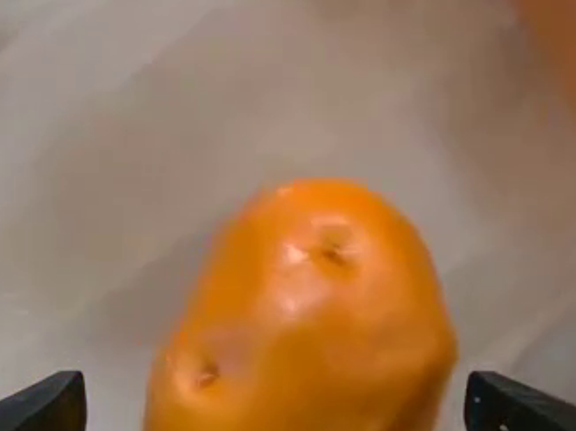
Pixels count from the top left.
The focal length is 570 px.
[request] distance camera the orange potato at (297,385)
[reply] About 9.5 cm
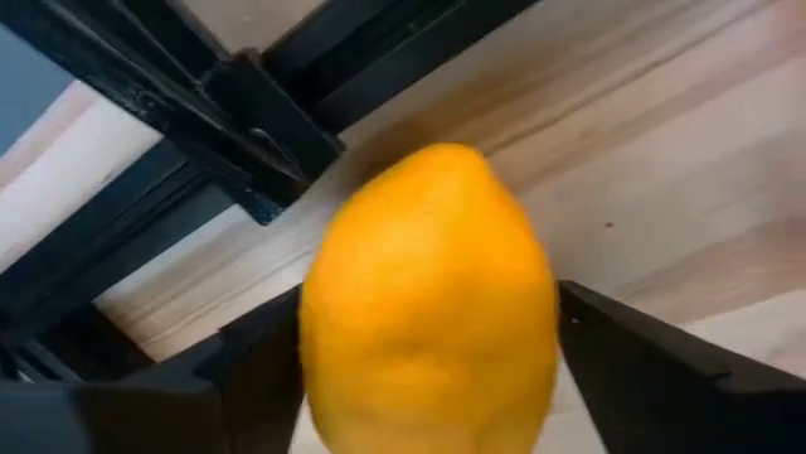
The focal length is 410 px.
[request] distance camera the black frame rail at (215,101)
[reply] About 6.9 cm
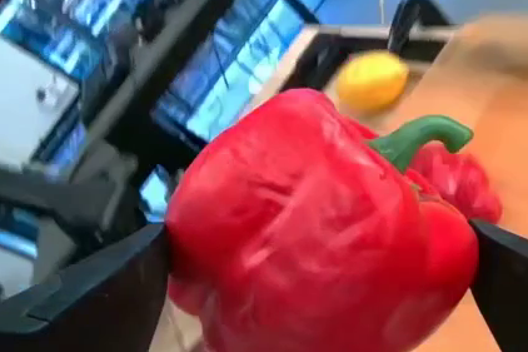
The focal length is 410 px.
[request] distance camera the red pepper at (315,262)
[reply] About 8.5 cm
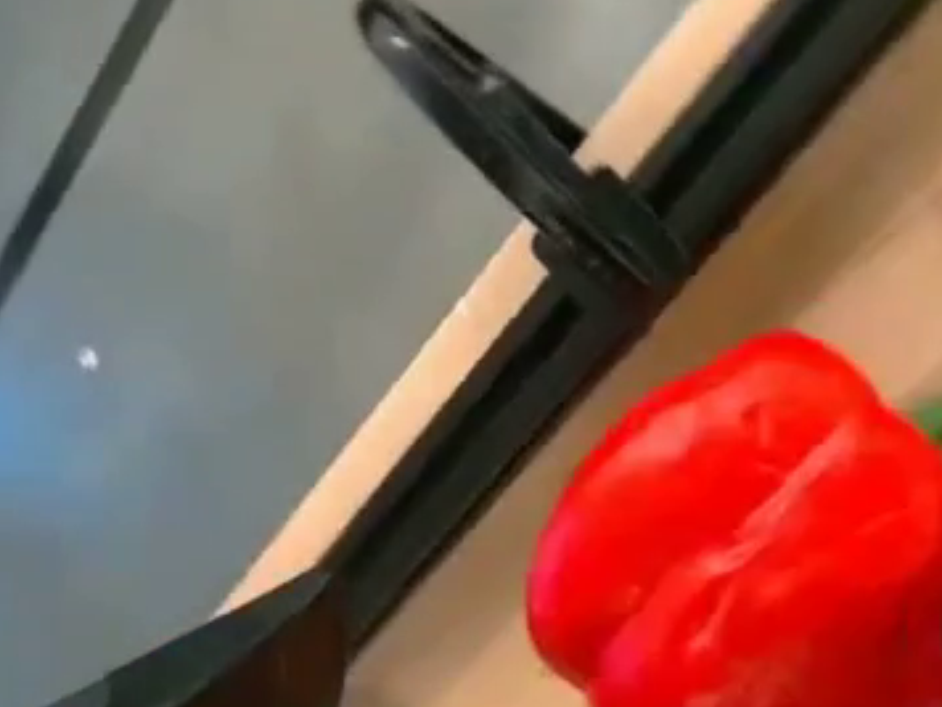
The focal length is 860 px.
[request] distance camera the pepper at (742,575)
[reply] About 13.3 cm
